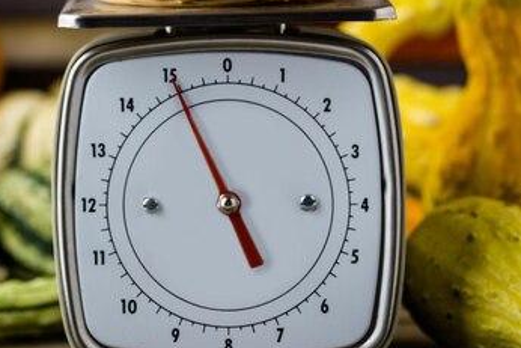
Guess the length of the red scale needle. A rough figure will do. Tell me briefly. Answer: Somewhere around 4in.
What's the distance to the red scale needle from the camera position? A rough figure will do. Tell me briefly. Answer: Somewhere near 37in.
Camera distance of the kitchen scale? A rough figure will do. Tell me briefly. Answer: Roughly 37in from the viewpoint.
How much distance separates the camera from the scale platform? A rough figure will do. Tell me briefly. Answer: Approximately 36in.
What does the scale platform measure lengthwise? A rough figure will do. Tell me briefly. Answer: 6in or so.
